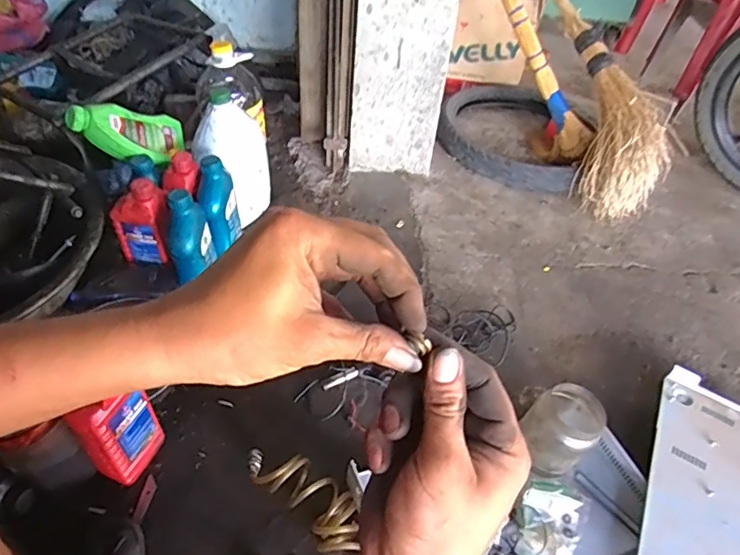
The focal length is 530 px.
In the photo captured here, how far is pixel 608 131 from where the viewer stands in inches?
50.38

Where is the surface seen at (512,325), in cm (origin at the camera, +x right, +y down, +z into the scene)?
(28.4, 9.7, 107.5)

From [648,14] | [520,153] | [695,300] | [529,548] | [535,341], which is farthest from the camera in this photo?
[648,14]

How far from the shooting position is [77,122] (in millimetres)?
979

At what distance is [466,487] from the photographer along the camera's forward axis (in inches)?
11.07

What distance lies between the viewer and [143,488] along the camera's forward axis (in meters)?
0.803

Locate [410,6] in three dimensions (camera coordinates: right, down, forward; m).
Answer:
(0.085, -0.574, 1.123)

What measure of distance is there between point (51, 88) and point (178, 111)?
43.6 cm

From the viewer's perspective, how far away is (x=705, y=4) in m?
1.663

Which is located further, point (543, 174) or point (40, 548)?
point (543, 174)

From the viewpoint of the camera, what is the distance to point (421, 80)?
4.060ft

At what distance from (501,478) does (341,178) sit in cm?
117.2

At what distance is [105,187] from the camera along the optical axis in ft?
3.930

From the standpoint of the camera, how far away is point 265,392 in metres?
0.910

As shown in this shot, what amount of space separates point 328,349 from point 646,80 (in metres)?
2.197

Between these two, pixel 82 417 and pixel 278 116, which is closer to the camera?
pixel 82 417

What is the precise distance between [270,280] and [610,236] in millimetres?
1244

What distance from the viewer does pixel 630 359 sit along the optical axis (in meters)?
1.058

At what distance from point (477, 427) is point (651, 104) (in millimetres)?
1230

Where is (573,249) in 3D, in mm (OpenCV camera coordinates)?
(481, -67, 1280)

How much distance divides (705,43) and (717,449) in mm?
1281

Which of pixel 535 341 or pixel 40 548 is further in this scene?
pixel 535 341

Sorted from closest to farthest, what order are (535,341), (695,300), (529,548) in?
(529,548), (535,341), (695,300)
